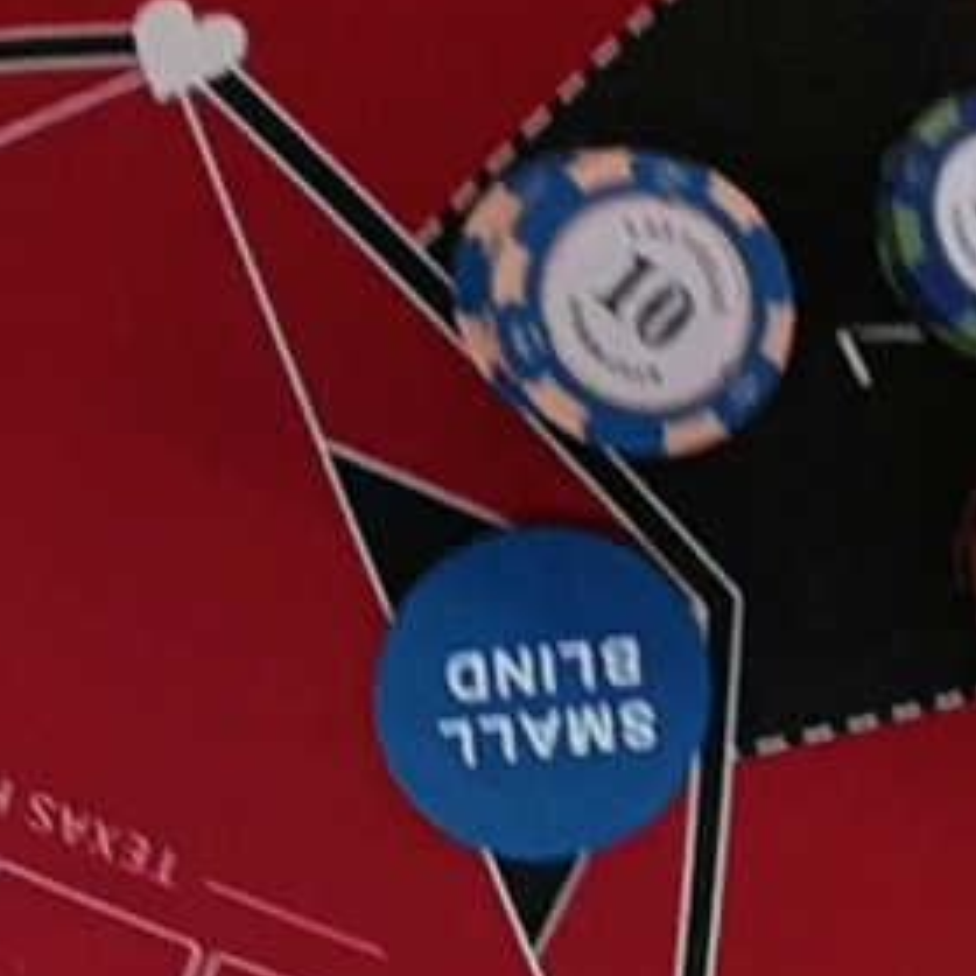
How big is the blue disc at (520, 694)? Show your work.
Actual size: about 4.8 cm
Edge pixels: (376, 694), (708, 694)
Size in pixels = 708 - 376 = 332 px
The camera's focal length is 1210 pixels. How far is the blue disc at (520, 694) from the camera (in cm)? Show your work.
Distance = focal length * actual size / size in pixels = 1210 * 4.8 / 332 = 17.5 cm
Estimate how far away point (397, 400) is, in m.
0.167
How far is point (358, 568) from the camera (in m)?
0.170
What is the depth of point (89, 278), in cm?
16.0
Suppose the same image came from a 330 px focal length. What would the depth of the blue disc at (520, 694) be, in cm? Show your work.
Distance = focal length * actual size / size in pixels = 330 * 4.8 / 332 = 4.8 cm
